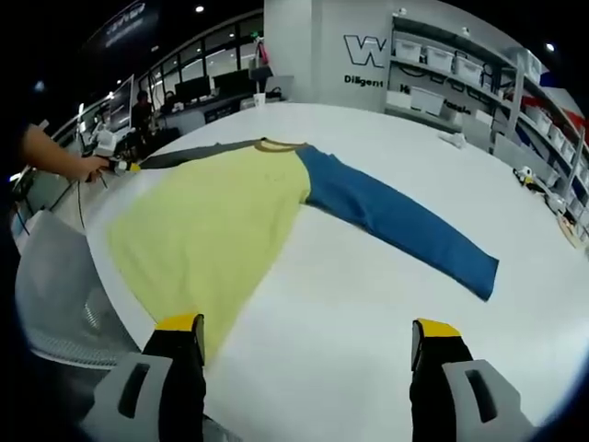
The white table near (368, 276) is at a depth of 0.19 metres.
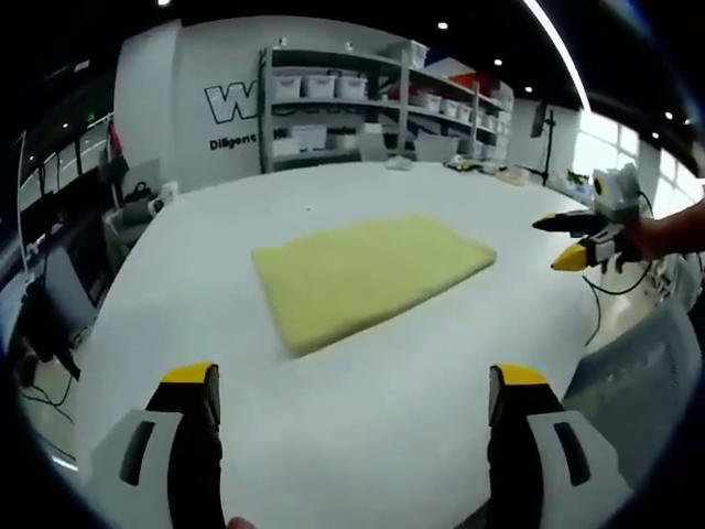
The garment near (369, 278) is at a depth of 0.31 metres.
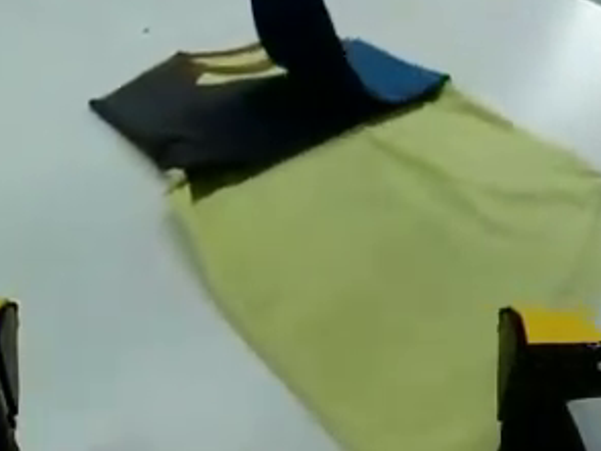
The yellow-green template near (415, 266) is at a depth of 0.26 metres.
